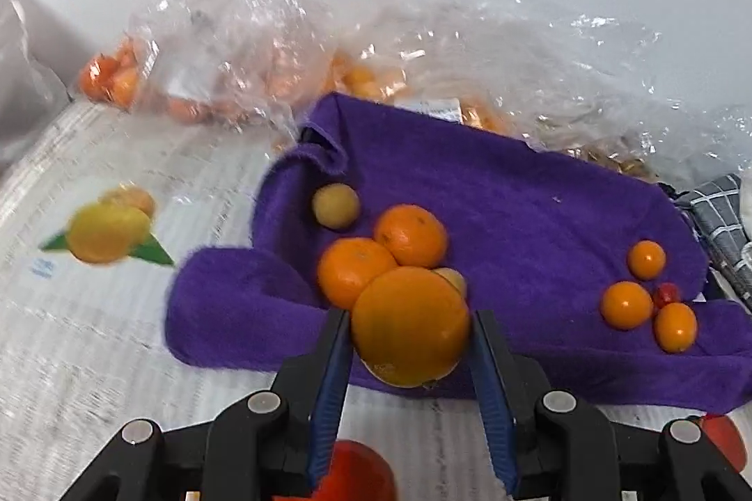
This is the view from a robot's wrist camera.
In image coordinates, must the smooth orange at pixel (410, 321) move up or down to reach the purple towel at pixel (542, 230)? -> up
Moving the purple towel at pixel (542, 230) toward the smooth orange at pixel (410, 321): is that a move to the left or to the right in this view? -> left
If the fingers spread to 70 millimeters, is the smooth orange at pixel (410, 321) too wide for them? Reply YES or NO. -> NO
